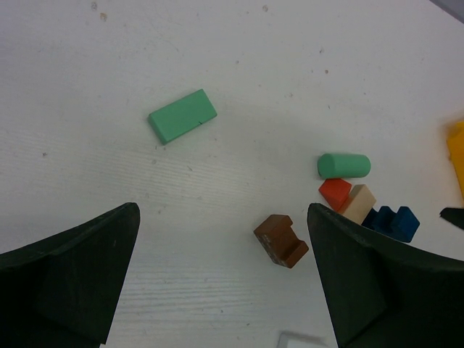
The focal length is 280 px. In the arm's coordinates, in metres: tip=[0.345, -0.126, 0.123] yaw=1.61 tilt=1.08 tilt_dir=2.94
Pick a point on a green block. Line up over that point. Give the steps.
Green block: at (176, 119)
Spot straight below the gripper: (169, 225)
Offset right in the picture ≈ -0.002 m
Offset up in the picture ≈ 0.095 m
Picture right, in the arm's axes = (cos(yaw), sin(yaw)) = (cos(1.61), sin(1.61)) = (-0.039, 0.999)
Picture up, in the arm's axes = (-sin(yaw), cos(yaw)) = (-0.999, -0.039)
Move = offset right × picture right + offset up × picture up = -0.002 × (-0.039, 0.999) + 0.095 × (-0.999, -0.039) = (-0.095, -0.006) m
Target = tip + move = (0.345, -0.126) + (-0.095, -0.006) = (0.250, -0.132) m
Length of the move = √((-0.095)² + (-0.006)²) = 0.095 m
Lined up already (within 0.02 m)? 0.095 ≥ 0.02, so no
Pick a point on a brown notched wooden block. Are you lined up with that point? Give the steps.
Brown notched wooden block: at (274, 233)
Spot straight below the gripper: (169, 225)
Offset right in the picture ≈ 0.097 m
Offset up in the picture ≈ -0.008 m
Picture right, in the arm's axes = (cos(yaw), sin(yaw)) = (cos(1.61), sin(1.61)) = (-0.039, 0.999)
Picture up, in the arm's axes = (-sin(yaw), cos(yaw)) = (-0.999, -0.039)
Move = offset right × picture right + offset up × picture up = 0.097 × (-0.039, 0.999) + (-0.008) × (-0.999, -0.039) = (0.004, 0.097) m
Target = tip + move = (0.345, -0.126) + (0.004, 0.097) = (0.349, -0.029) m
Length of the move = √(0.004² + 0.097²) = 0.097 m
Lined up (within 0.02 m)? 0.097 ≥ 0.02, so no
